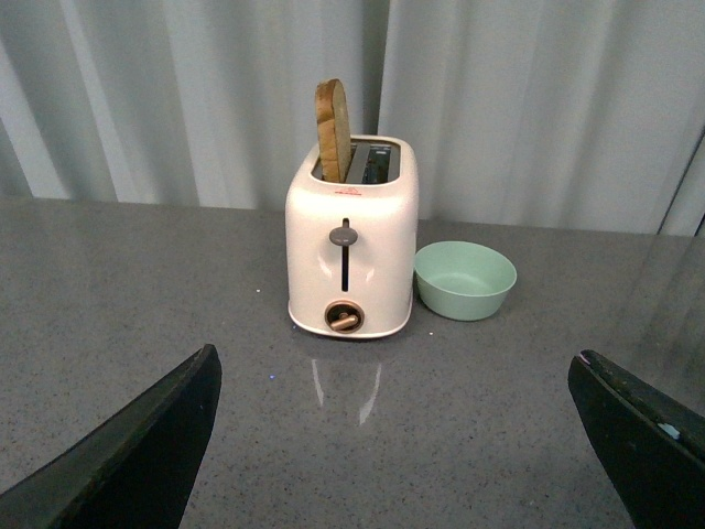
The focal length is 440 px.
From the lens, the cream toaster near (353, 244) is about 37.4 centimeters away.
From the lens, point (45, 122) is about 69.9 centimeters away.
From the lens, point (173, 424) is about 7.8 centimeters away.
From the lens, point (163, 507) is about 7.8 centimeters away.
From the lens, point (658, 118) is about 61.9 centimeters away.
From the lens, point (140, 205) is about 77.4 centimeters away.
